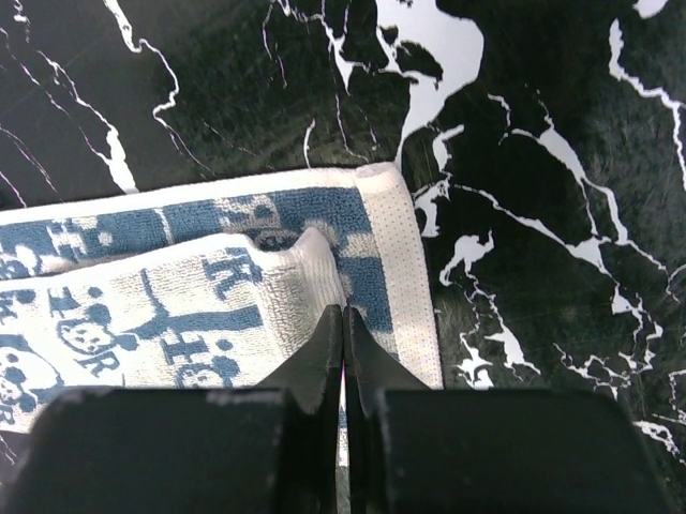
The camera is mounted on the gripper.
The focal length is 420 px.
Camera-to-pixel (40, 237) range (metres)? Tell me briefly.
It's roughly 0.195m from the lens.

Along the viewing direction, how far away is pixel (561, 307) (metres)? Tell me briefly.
Looks like 0.133m.

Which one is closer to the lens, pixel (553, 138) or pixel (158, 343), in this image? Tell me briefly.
Pixel (553, 138) is nearer.

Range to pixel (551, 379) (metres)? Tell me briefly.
It's roughly 0.145m from the lens.

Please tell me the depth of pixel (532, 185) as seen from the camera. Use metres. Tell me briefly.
0.120m or so.

